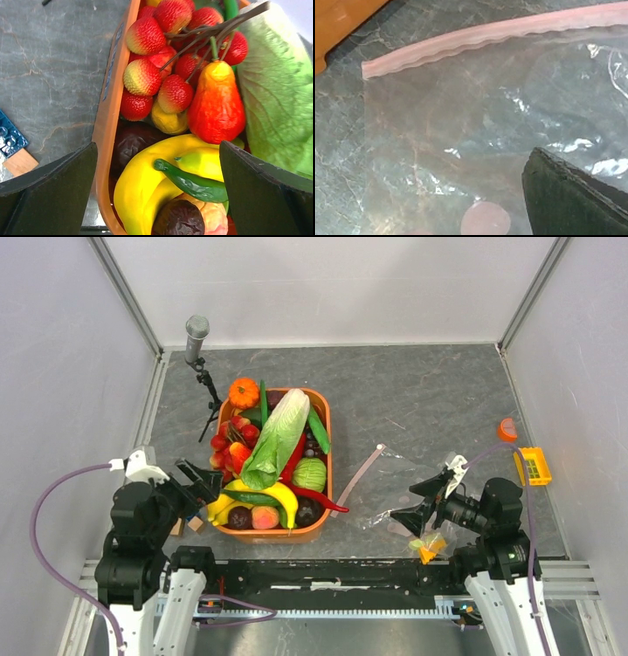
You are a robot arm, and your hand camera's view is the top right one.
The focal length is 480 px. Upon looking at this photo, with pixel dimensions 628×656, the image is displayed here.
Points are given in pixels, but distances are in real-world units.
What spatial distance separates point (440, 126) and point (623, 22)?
139 millimetres

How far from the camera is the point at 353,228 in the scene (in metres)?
0.312

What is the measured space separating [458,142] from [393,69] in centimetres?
7.7

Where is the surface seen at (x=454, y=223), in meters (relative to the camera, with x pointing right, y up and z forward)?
(-0.012, -0.067, 0.303)

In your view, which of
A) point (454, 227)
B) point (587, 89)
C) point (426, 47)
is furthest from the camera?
point (426, 47)

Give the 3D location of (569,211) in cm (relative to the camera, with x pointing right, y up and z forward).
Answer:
(2.2, -2.2, 11.8)

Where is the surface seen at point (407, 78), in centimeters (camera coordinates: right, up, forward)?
(-4.8, 2.9, 34.8)

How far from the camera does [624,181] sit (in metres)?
0.298

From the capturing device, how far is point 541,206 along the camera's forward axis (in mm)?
137

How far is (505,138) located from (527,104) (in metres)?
0.028

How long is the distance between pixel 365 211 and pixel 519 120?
120 millimetres

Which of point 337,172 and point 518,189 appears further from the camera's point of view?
point 337,172

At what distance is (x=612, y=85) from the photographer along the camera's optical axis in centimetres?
32.1

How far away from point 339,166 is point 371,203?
0.038m

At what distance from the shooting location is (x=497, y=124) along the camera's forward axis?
324 mm

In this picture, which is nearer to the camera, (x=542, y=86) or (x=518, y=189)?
(x=518, y=189)

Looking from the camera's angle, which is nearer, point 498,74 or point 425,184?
point 425,184

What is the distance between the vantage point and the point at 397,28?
368 mm

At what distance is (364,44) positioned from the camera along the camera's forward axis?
36.7 cm

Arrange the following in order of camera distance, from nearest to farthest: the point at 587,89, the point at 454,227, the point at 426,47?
1. the point at 454,227
2. the point at 587,89
3. the point at 426,47

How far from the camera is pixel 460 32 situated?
0.345 meters

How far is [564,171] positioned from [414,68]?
0.786 ft

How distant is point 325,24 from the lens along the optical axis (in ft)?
1.038
